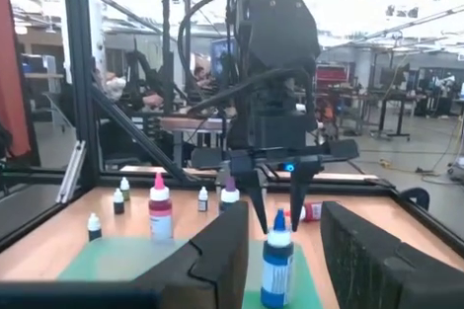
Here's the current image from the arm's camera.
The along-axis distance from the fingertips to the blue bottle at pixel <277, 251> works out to 0.207 metres.
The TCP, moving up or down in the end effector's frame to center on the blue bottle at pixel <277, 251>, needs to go 0.161 metres down.
